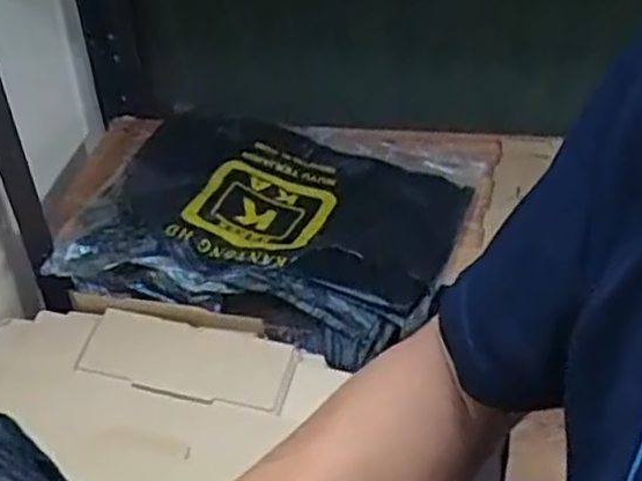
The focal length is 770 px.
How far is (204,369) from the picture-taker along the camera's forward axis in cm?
74.7

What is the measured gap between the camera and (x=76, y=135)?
1.169 metres

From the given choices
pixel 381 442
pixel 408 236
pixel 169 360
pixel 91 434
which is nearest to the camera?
pixel 381 442

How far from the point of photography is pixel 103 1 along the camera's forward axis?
0.951 m

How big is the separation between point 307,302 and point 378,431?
428mm

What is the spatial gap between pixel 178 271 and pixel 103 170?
30.0 centimetres

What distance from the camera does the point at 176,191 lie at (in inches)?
36.03

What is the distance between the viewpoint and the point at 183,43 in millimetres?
1176

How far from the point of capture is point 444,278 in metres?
0.802

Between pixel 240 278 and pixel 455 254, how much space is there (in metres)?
0.231

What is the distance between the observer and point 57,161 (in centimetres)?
117.7

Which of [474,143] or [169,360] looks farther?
[474,143]

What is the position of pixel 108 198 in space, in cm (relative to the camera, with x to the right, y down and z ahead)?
(-24.2, -4.8, 88.0)

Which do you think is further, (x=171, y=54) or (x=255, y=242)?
(x=171, y=54)

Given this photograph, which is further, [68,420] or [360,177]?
[360,177]

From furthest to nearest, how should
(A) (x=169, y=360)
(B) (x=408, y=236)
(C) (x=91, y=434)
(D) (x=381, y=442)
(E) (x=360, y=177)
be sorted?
(E) (x=360, y=177), (B) (x=408, y=236), (A) (x=169, y=360), (C) (x=91, y=434), (D) (x=381, y=442)

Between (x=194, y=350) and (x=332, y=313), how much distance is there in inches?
5.53

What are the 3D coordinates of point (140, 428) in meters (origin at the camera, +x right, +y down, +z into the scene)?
(-0.162, 0.169, 0.696)

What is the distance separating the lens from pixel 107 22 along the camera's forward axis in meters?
1.000

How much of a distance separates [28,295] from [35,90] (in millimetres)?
281

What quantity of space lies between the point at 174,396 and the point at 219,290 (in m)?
0.112

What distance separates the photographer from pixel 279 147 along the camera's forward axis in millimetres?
965

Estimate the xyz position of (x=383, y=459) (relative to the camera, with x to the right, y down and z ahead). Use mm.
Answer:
(28, 97, 342)
